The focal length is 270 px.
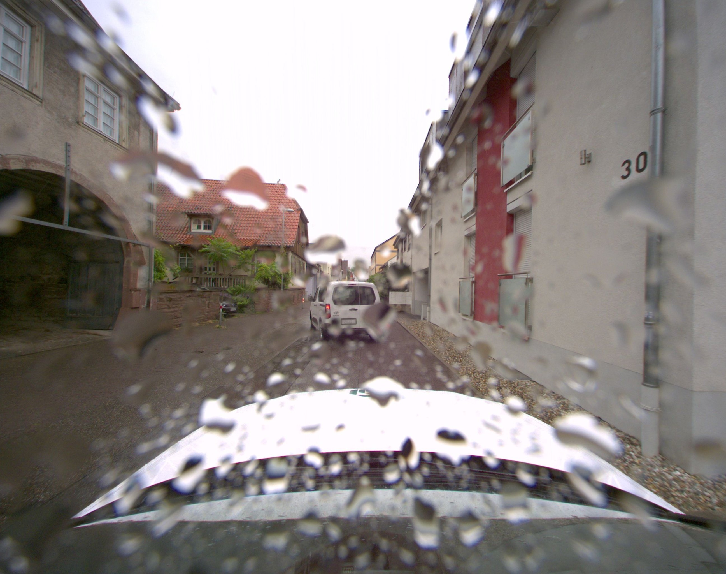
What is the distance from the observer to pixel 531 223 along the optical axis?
471 centimetres

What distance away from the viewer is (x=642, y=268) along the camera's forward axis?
267cm

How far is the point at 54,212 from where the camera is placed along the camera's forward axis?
782 centimetres

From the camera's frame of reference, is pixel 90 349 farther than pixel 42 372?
Yes

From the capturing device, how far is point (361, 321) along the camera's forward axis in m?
7.63

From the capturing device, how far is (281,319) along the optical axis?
12754 mm

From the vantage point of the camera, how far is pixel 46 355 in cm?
543

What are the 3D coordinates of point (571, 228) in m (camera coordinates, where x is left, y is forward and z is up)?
(-2.84, 3.79, 0.78)

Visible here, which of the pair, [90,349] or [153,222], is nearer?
[90,349]

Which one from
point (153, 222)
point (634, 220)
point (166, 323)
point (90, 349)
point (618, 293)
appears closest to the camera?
point (634, 220)

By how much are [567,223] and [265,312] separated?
575 inches

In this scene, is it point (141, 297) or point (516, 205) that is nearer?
point (516, 205)

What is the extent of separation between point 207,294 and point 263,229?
9.61 metres

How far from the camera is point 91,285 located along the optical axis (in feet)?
25.4

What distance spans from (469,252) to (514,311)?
3497 mm

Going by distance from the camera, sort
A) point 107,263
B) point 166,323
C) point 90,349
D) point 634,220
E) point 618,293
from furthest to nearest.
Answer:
point 166,323, point 107,263, point 90,349, point 618,293, point 634,220

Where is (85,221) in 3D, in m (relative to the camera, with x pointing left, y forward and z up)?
(8.04, 7.71, 1.78)

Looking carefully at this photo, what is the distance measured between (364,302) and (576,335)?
5.02m

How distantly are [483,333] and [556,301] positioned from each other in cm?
273

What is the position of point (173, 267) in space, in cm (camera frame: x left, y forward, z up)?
(933, 1305, 84)

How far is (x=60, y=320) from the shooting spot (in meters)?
7.83

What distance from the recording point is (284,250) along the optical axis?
17.8 metres

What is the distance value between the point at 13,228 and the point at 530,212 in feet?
43.7
